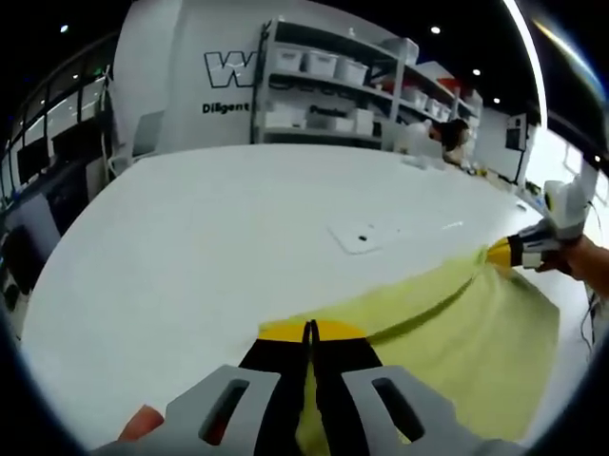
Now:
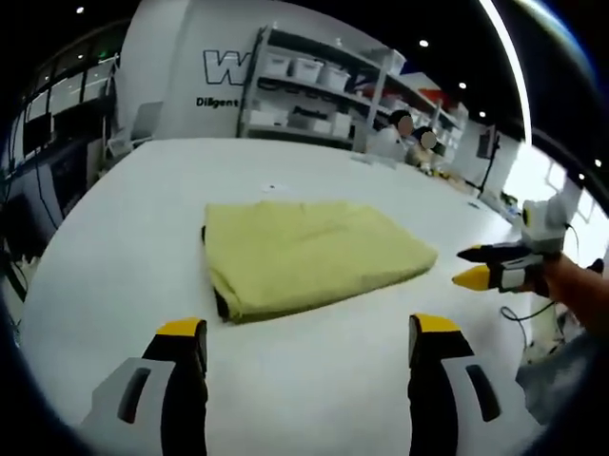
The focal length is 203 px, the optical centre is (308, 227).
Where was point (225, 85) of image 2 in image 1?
[233, 88]
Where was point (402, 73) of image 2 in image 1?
[417, 63]
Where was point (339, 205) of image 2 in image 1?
[467, 263]
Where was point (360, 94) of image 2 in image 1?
[379, 87]
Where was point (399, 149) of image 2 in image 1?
[436, 147]
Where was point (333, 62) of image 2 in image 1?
[346, 55]
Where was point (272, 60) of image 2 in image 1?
[282, 55]
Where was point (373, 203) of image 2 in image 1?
[479, 240]
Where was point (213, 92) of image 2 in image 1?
[220, 97]
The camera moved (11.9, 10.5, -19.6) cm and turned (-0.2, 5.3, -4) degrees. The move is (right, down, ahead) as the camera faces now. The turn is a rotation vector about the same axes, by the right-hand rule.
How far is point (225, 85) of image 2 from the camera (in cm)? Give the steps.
Match in image 1: (233, 88)
Lens distortion: too large to triangulate
Depth by eye ≈ 183.6 cm
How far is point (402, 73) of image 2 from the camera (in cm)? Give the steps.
Match in image 1: (417, 63)
Lens distortion: too large to triangulate
Depth by eye ≈ 258.4 cm
